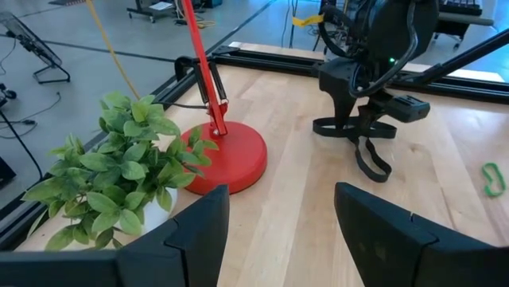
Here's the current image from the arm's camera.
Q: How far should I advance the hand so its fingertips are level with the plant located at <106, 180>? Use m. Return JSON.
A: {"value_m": 0.095}
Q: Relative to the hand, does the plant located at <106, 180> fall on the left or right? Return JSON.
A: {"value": "left"}
